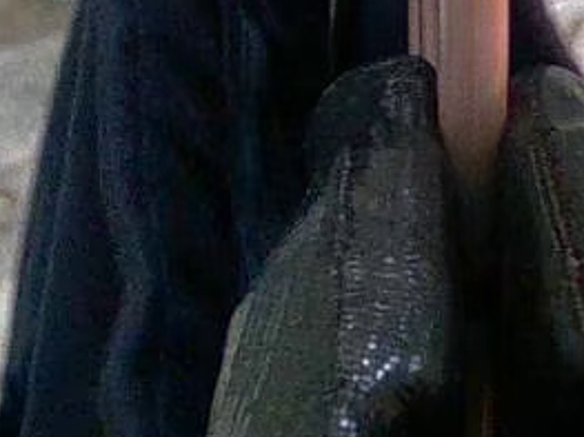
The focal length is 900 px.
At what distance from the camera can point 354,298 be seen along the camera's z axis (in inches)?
2.45

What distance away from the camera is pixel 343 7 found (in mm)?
133

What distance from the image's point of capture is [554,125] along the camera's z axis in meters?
0.074

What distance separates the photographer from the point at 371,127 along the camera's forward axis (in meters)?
0.077

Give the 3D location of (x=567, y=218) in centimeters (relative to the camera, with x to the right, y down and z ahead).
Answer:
(2.0, 0.0, 6.6)

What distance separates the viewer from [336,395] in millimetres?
58

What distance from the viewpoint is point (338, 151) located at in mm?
75

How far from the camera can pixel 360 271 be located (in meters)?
0.064

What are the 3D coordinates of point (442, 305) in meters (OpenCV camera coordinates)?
(0.010, 0.006, 0.062)

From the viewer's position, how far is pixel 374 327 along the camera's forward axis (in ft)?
0.198

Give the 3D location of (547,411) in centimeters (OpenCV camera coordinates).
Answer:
(1.7, 1.3, 6.2)

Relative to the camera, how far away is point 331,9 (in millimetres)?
134
